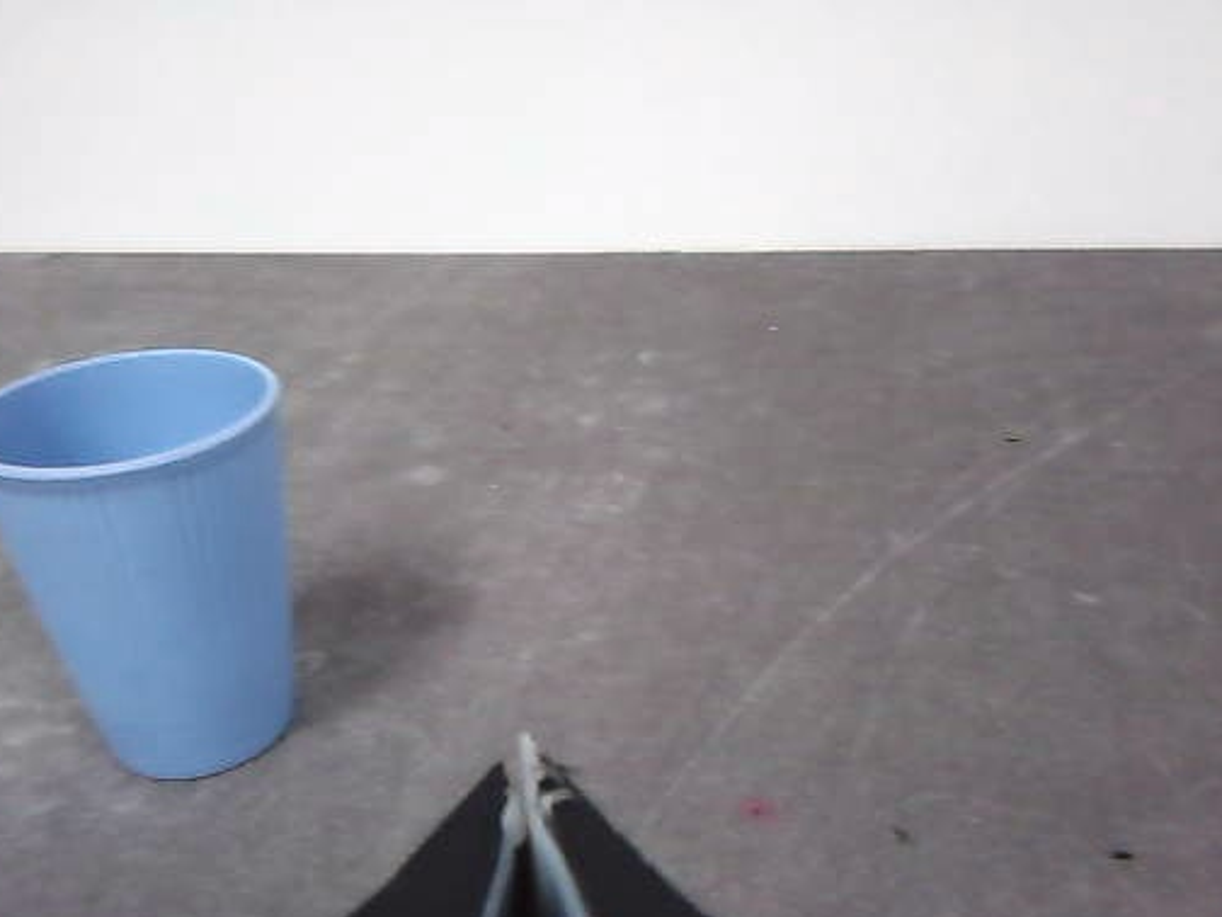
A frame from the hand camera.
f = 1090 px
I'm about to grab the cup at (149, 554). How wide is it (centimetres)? 6.9 cm
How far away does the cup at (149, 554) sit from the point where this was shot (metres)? 0.260 m
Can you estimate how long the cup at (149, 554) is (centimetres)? 11.8 cm
